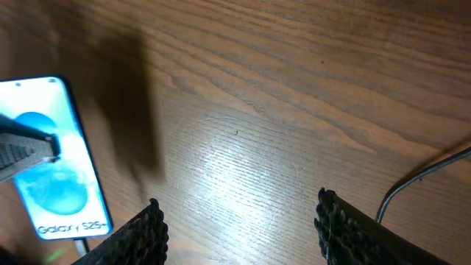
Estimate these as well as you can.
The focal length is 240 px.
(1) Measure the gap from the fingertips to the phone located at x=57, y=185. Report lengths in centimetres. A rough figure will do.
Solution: 20 centimetres
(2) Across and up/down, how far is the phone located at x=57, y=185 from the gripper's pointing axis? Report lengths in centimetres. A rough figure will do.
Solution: 16 centimetres to the left and 6 centimetres down
